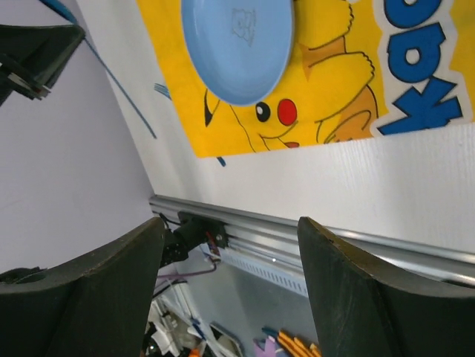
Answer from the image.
[request] To set a cup down as far from the yellow fabric at (335,79) as possible, which side of the image should it go on, left or right?
[reply] left
[request] Is the part of the yellow fabric at (335,79) lost if only the right half of the frame is kept?
[reply] no
